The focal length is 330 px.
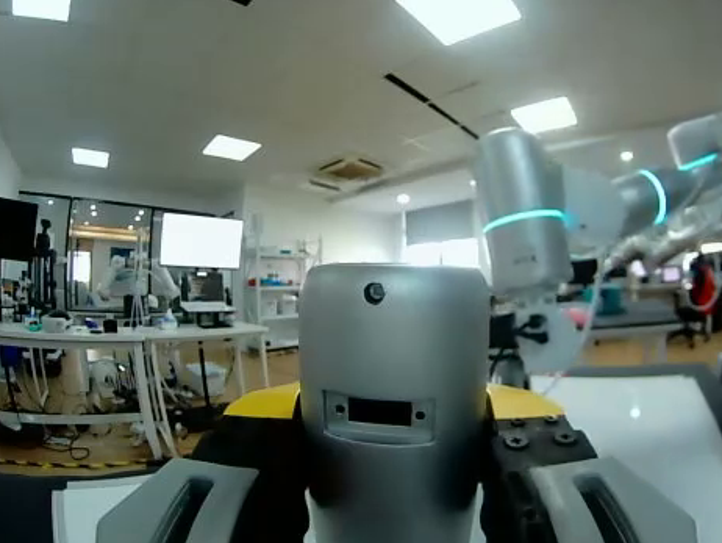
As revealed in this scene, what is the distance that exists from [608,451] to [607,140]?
13.174 feet

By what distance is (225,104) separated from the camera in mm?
2597

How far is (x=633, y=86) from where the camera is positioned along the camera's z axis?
188.7 cm

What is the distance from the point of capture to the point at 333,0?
148.9cm

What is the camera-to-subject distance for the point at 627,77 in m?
1.794

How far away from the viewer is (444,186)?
4.927 m

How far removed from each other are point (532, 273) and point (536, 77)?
9.082 ft

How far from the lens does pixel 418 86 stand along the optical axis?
8.153 feet

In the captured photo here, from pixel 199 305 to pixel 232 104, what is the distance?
1.839 m

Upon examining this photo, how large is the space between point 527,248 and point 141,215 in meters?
6.061

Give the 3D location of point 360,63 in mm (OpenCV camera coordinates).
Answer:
(-45, -1570, 2164)

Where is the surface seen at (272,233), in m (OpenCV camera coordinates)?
(-1.422, -0.580, 5.165)

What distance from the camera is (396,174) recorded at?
4.813 m

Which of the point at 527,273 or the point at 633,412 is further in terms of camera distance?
the point at 633,412

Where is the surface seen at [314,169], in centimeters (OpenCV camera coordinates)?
(-67.2, -141.9, 450.0)

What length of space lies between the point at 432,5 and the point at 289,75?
129.8 cm

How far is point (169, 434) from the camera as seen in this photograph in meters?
1.539

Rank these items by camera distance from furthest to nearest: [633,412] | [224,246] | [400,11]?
[224,246]
[400,11]
[633,412]

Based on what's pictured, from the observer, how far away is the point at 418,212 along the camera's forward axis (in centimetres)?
599.3

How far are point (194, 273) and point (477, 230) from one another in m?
4.498

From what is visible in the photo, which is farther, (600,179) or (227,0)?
(227,0)

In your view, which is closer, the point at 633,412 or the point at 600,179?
the point at 600,179

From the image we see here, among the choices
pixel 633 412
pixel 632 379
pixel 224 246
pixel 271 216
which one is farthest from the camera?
pixel 271 216
